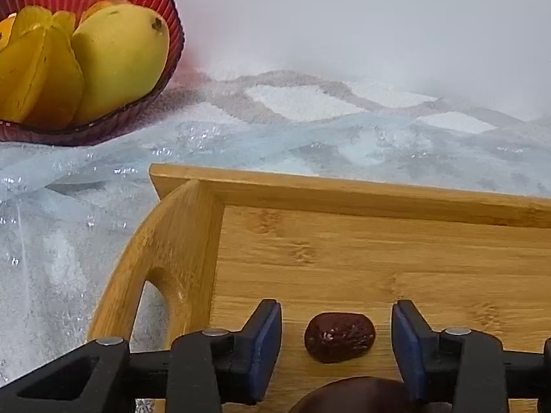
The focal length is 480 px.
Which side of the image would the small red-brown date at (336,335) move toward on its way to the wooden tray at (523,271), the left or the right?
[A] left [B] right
[B]

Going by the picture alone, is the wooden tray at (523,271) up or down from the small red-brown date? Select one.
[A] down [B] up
[B]

